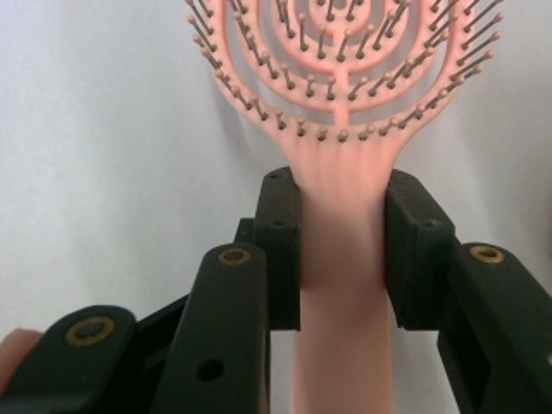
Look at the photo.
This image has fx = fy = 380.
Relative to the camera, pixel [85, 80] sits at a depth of 137 mm.
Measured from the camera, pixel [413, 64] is 83 mm away.
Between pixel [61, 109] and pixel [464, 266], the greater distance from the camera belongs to pixel [61, 109].
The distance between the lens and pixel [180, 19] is 133 mm.
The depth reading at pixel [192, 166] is 132 mm.
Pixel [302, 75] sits 95 mm from the camera.
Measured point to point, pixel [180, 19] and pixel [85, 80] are 40 mm apart.
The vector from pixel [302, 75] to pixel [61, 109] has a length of 93 mm.
